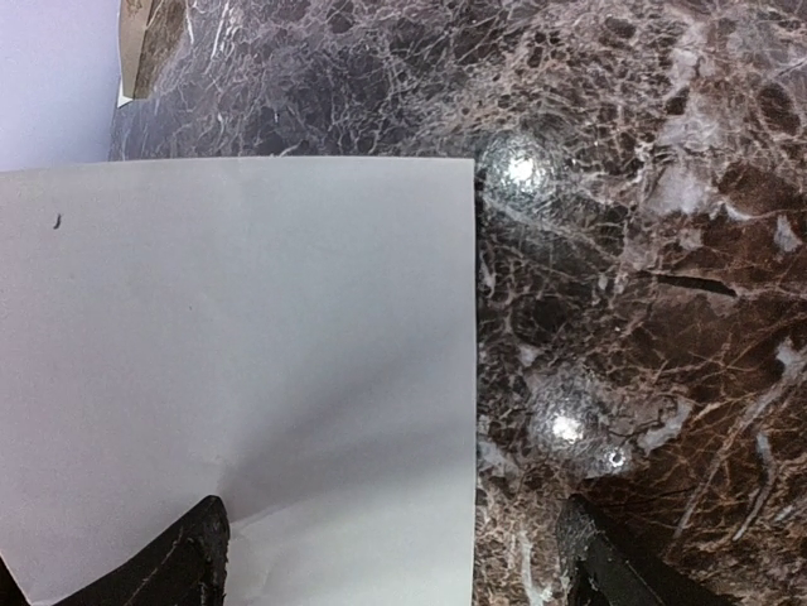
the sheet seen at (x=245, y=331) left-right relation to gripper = left
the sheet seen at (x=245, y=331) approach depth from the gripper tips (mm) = 20
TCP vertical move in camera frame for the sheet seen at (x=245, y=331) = up
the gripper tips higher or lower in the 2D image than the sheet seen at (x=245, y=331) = lower
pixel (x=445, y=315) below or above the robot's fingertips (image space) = above
